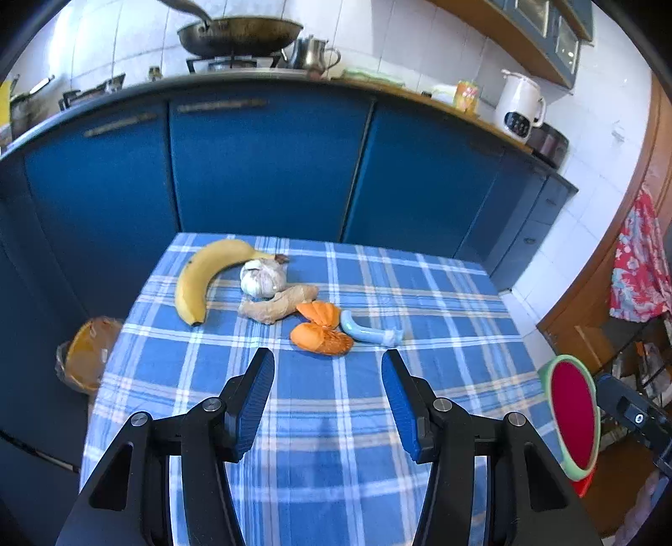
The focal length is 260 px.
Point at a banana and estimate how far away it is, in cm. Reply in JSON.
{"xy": [220, 255], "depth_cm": 30.5}
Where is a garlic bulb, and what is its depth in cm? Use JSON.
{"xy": [262, 277], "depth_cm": 28.5}
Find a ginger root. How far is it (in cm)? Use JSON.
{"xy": [269, 311], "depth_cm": 27.1}
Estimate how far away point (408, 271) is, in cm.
38.7
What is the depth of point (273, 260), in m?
0.31
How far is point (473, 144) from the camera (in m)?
0.53
